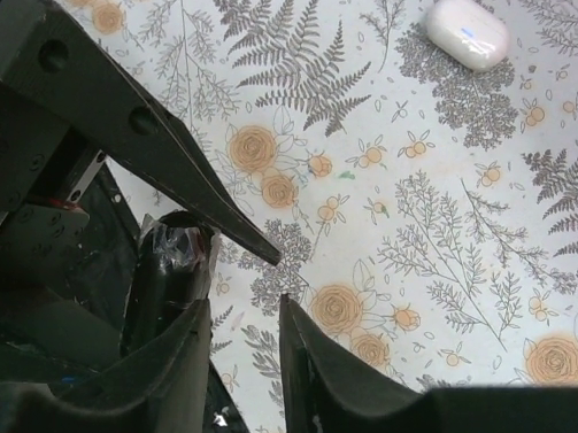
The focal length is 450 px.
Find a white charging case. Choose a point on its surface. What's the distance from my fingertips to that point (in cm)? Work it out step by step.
Where the fingertips would meet: at (244, 309), depth ≈ 14.9 cm
White charging case: at (461, 26), depth ≈ 34.1 cm
Forward = object depth − fingertip depth = 34.1 − 14.9 = 19.2 cm
Right of the fingertips ≈ 16.4 cm
Down from the fingertips ≈ -19.0 cm
Distance = √(forward² + right² + down²) = √(19.2² + 16.4² + (-19.0)²) = 31.6 cm
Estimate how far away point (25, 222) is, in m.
0.165
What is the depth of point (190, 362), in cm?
9.8
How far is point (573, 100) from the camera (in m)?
0.353
